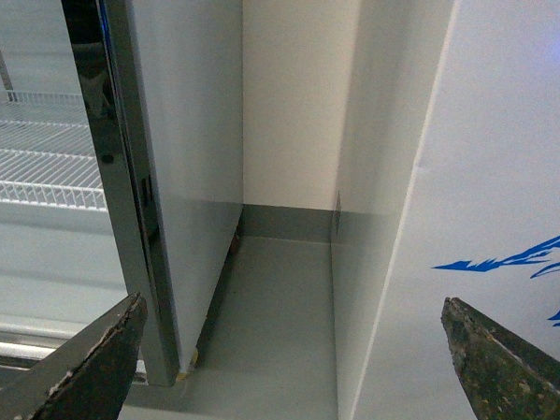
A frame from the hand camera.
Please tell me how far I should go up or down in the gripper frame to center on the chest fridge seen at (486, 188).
down: 4.4 centimetres

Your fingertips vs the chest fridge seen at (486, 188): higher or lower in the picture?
lower

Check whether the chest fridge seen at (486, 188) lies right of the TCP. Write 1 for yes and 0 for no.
1

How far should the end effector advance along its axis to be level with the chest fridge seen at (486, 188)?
~18.1 centimetres

